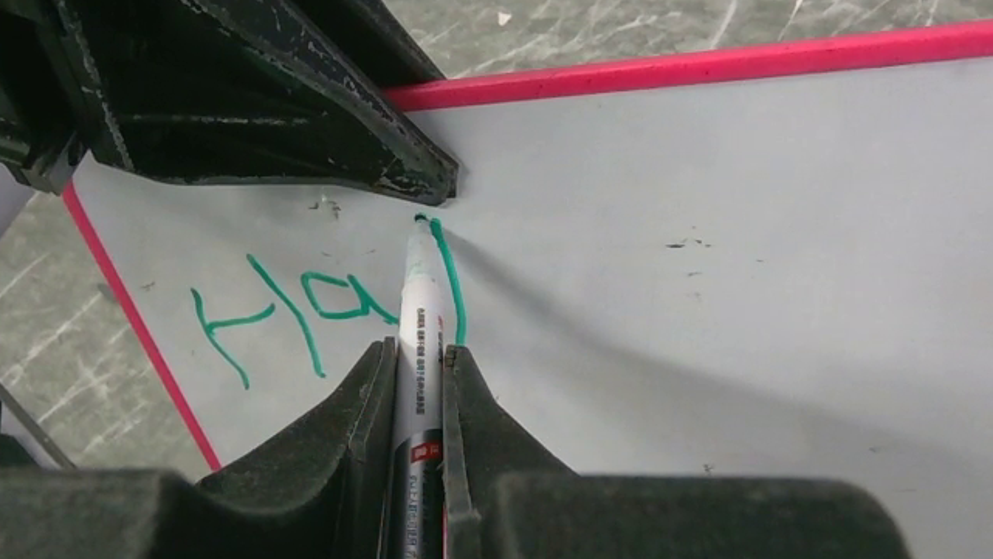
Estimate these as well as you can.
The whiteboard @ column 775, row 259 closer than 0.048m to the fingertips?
No
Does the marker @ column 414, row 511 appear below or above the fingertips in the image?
The marker @ column 414, row 511 appears below the fingertips in the image.
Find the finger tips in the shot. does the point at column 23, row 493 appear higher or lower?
The point at column 23, row 493 is lower in the shot.
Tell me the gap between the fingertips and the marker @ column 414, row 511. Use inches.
About 1.9in from the marker @ column 414, row 511.
